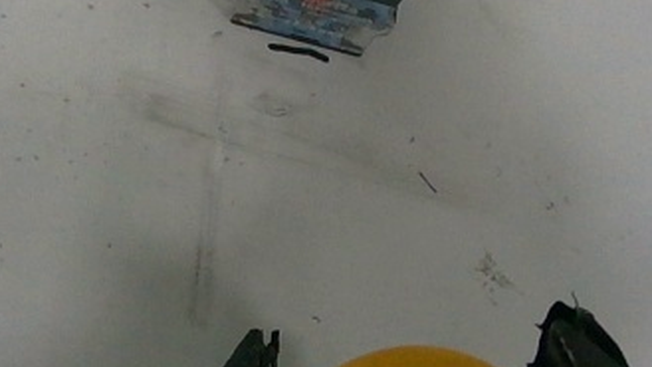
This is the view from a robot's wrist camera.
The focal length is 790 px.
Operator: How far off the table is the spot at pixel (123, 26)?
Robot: 0.0in.
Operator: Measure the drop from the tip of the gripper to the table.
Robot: 2.6in.
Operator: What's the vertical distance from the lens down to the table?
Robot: 6.4in.
